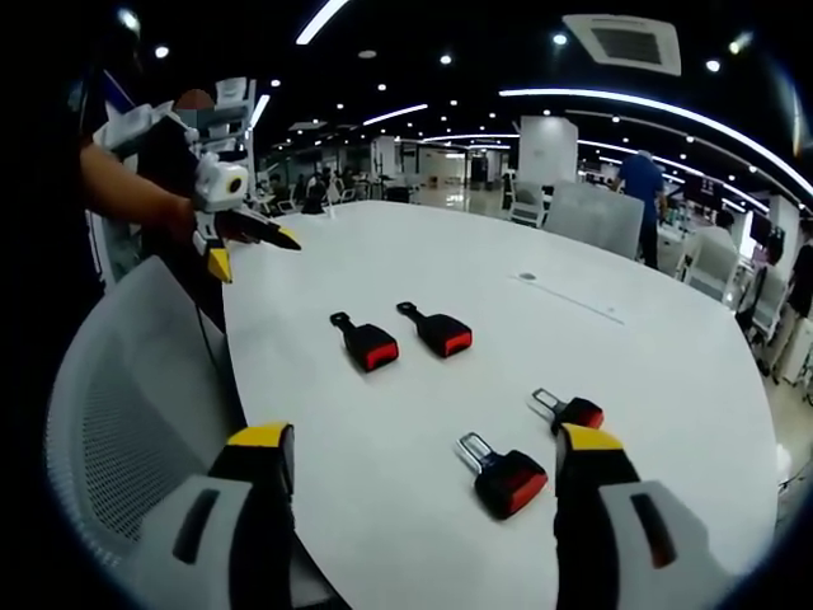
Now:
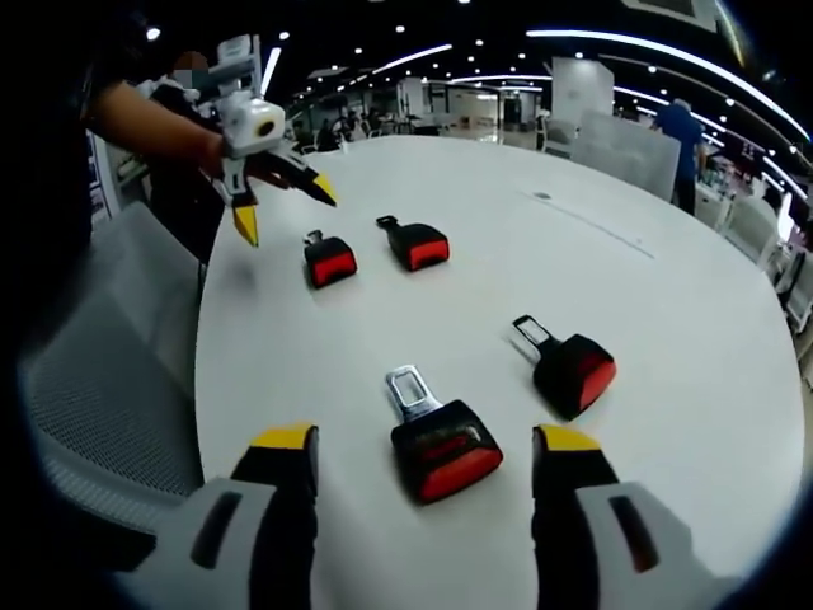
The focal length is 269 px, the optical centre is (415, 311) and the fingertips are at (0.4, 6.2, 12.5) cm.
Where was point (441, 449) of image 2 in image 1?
[512, 482]
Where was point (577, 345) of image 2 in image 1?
[577, 404]
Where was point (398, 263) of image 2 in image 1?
[429, 349]
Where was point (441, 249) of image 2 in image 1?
[466, 339]
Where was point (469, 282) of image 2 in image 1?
[491, 365]
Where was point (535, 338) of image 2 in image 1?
[549, 404]
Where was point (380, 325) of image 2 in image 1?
[433, 404]
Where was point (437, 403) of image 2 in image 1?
[500, 453]
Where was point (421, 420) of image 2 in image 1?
[494, 466]
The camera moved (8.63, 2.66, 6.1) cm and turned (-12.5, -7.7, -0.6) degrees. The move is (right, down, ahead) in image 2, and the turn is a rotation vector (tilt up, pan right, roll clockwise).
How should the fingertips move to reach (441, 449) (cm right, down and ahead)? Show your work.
Match in image 1: (512, 482)
Lens distortion: too large to triangulate
Depth by eye ~ 11.8 cm
Right of the camera ~ 1.3 cm
Down from the camera ~ 6.7 cm
From the fingertips = (right, down, depth) - fingertips = (1.3, 6.7, 11.8) - (0.4, 6.2, 12.5) = (0.9, 0.5, -0.7) cm
Between the fingers? yes
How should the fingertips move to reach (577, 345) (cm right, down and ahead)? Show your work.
Match in image 1: (577, 404)
Lens distortion: too large to triangulate
Depth by eye ~ 15.5 cm
Right of the camera ~ 10.8 cm
Down from the camera ~ 2.2 cm
From the fingertips = (right, down, depth) - fingertips = (10.8, 2.2, 15.5) - (0.4, 6.2, 12.5) = (10.4, -4.0, 3.0) cm
Between the fingers? no
